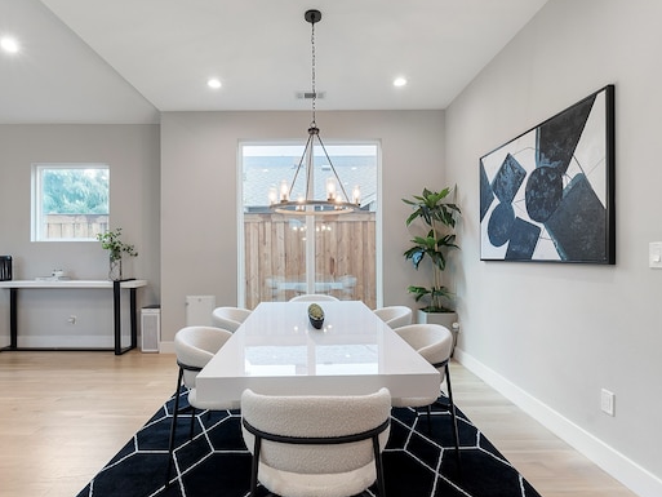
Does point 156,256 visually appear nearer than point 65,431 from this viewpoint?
No

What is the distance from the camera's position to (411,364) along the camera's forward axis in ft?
5.07

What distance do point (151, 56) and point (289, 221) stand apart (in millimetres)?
2224

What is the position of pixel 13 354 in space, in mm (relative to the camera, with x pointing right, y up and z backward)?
(-3708, -1236, -4614)

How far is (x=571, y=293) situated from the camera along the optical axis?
252 cm

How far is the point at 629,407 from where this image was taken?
6.79 feet

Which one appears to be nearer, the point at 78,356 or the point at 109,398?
the point at 109,398

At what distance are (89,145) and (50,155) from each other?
0.51 metres

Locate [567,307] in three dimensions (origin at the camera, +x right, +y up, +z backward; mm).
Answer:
(1459, -369, -2561)

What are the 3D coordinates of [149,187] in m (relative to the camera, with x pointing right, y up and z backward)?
(-2.27, 0.75, -5.03)

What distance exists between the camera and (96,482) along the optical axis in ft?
6.67

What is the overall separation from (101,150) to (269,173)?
216 centimetres

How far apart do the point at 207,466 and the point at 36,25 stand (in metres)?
4.00

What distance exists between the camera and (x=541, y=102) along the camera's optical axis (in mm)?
2838

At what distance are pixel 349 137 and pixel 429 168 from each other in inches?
39.2

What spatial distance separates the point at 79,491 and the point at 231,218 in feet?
10.4

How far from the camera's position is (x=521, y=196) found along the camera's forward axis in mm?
3016

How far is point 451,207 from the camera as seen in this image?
14.3 feet

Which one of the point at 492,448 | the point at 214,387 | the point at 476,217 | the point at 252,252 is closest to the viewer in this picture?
the point at 214,387

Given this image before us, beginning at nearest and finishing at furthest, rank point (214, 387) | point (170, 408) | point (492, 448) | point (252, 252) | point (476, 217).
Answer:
point (214, 387), point (492, 448), point (170, 408), point (476, 217), point (252, 252)

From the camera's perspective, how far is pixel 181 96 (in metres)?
4.25

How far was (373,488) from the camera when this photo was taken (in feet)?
6.60

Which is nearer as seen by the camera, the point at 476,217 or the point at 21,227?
the point at 476,217
